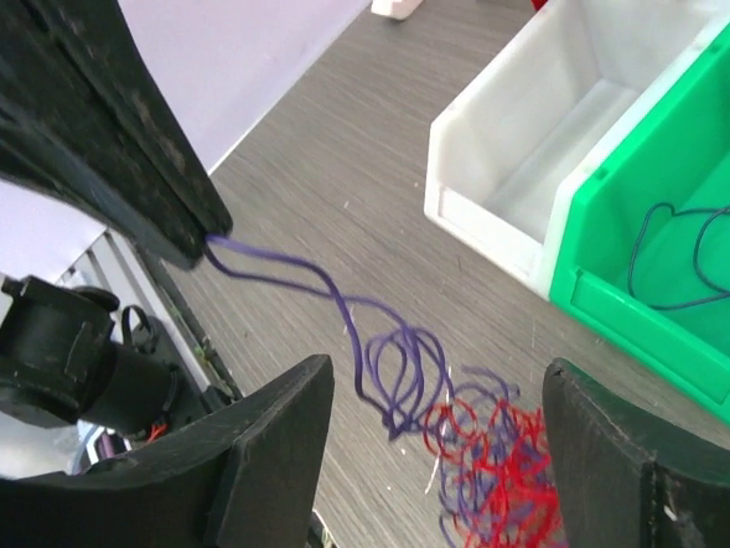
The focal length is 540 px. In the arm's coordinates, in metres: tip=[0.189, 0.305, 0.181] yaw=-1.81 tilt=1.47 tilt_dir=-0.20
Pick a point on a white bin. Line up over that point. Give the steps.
White bin: pixel (599, 55)
Going straight down, the gripper lands at: (578, 500)
Gap right in the picture ≈ 0.068 m
Gap up in the picture ≈ 0.290 m
Picture right, in the arm's axes = (cos(yaw), sin(yaw)) = (cos(-1.81), sin(-1.81)) = (-0.237, -0.972)
Picture up, in the arm's axes = (-sin(yaw), cos(yaw)) = (0.972, -0.237)
Move = gap right × picture right + gap up × picture up = 0.068 × (-0.237, -0.972) + 0.290 × (0.972, -0.237) = (0.266, -0.135) m
New position = tip + move = (0.189, 0.305) + (0.266, -0.135) = (0.455, 0.170) m
Length of the move = √(0.266² + (-0.135)²) = 0.298 m
Lined up before moving (within 0.02 m)? 0.298 ≥ 0.02, so no
